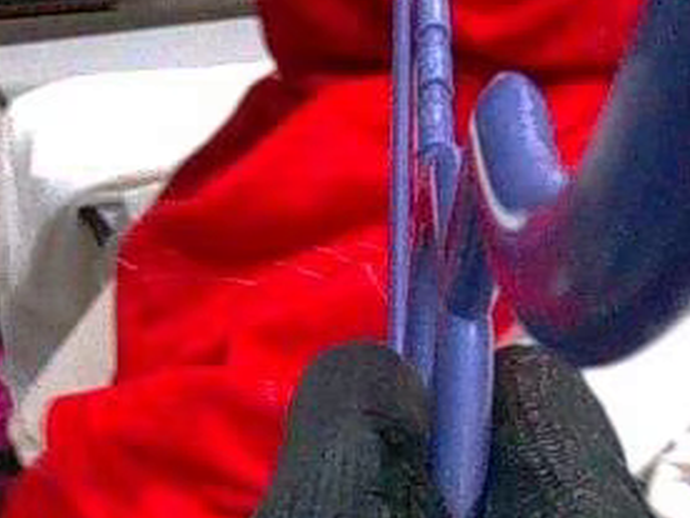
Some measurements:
distance from camera to pixel [181, 264] (metres)	0.329
pixel [198, 416] depth from viewpoint (metres)	0.257
greater camera distance (pixel [223, 331], pixel [536, 138])	pixel [223, 331]
Distance (pixel [131, 153], pixel [198, 416]) (metres)	0.298
pixel [131, 153] camera distance (metres)	0.531
lens-to-pixel [83, 436] distance (metres)	0.270
pixel [136, 243] distance from lens (metres)	0.339
Distance (pixel [83, 436], pixel [181, 264]) (metres)	0.076
